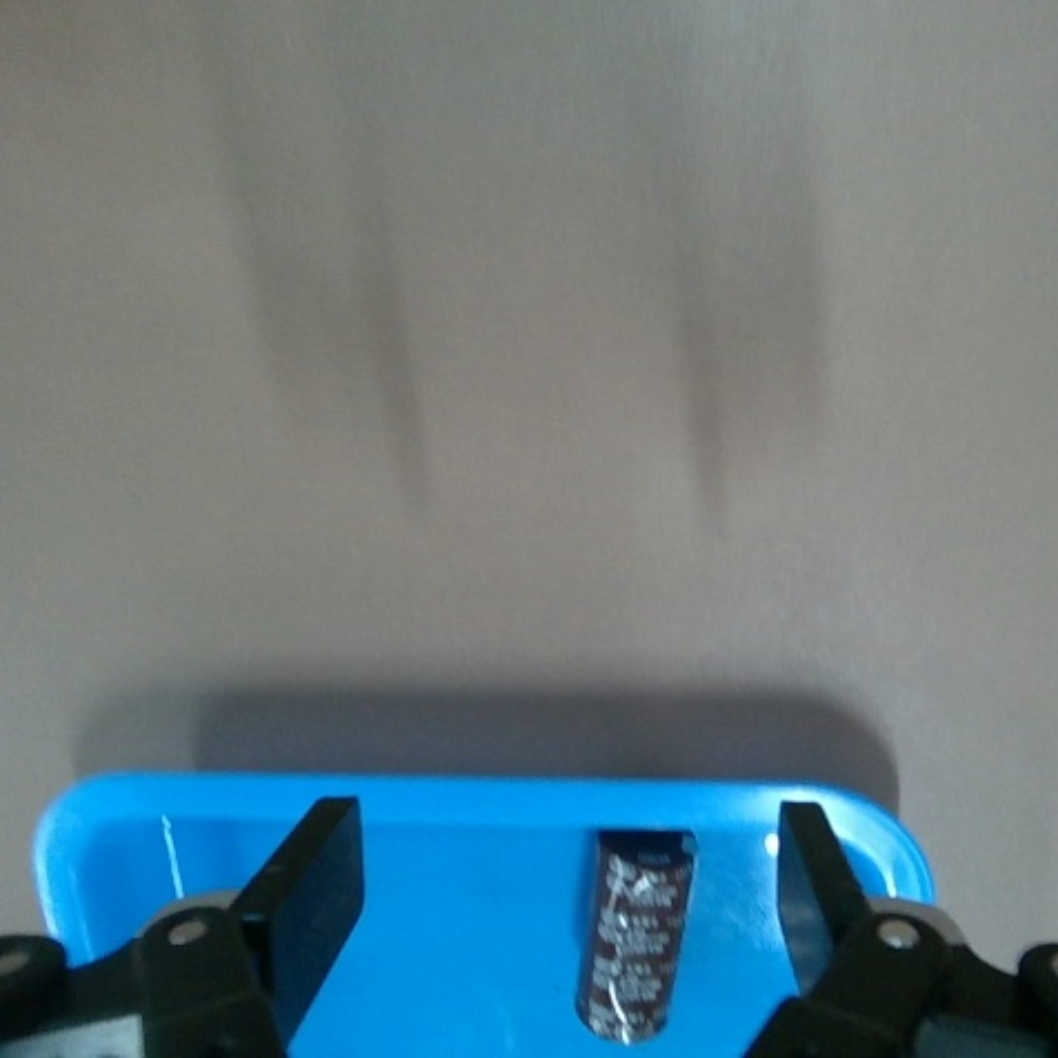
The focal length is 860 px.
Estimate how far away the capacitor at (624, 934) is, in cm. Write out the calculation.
Physical size ≈ 2.6 cm
Edge pixels: (590, 930), (681, 941)
Size in the image = √((681 - 590)² + (941 - 930)²) = 92 px
Depth = focal length · physical size / size in the image = 860 · 2.6 / 92 = 24.3 cm
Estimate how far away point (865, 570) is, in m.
0.24
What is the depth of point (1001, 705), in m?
0.25
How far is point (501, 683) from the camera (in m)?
0.26
